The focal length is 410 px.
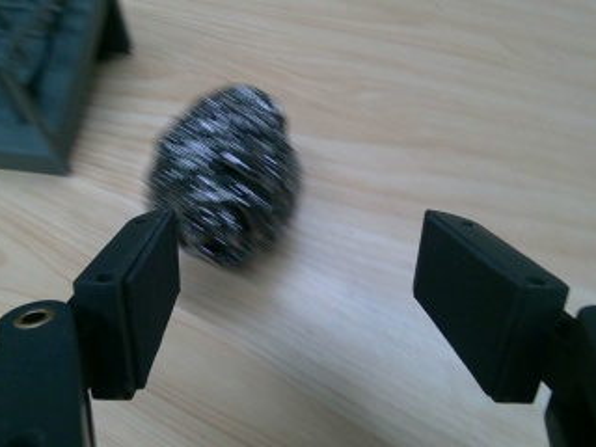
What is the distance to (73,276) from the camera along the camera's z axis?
15.3 cm

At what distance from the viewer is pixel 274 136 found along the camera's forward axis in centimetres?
14.3

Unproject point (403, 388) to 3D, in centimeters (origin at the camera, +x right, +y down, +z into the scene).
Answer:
(3.5, 5.6, 14.0)

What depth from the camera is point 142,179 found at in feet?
0.59

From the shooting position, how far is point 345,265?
163 mm

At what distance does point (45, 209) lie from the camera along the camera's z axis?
6.60 inches

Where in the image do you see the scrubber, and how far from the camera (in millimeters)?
(230,187), 129 millimeters

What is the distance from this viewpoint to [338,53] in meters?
0.23

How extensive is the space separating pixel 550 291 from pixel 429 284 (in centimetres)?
2.7

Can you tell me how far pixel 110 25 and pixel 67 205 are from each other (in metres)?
0.11

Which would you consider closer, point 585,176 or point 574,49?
point 585,176

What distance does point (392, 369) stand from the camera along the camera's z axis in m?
0.14

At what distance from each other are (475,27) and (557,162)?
0.11m

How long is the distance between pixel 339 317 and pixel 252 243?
0.04 m

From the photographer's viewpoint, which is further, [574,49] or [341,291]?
[574,49]

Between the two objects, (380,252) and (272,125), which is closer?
(272,125)

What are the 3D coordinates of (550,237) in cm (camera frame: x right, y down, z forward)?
(10.3, 0.6, 17.4)

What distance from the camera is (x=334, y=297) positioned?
0.15 meters
